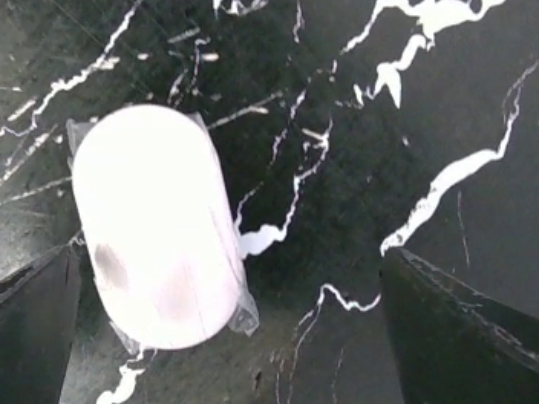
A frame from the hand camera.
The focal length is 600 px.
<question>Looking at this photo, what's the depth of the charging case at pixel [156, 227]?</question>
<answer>15.6 cm</answer>
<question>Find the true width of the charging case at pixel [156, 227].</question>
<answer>3.9 cm</answer>
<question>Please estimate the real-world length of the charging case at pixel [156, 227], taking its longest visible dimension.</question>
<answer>6.6 cm</answer>
